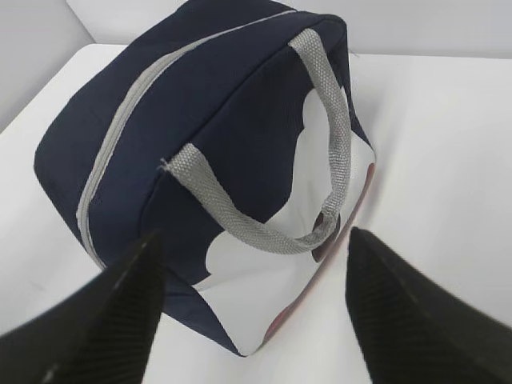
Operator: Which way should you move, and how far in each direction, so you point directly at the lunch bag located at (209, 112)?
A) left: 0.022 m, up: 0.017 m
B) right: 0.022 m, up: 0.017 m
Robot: A
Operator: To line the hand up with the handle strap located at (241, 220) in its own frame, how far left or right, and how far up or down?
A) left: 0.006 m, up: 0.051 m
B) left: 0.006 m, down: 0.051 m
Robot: B
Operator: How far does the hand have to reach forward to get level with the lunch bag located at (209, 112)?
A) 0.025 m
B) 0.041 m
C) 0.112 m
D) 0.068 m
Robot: C
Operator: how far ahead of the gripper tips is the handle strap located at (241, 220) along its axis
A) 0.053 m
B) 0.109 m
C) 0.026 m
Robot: B
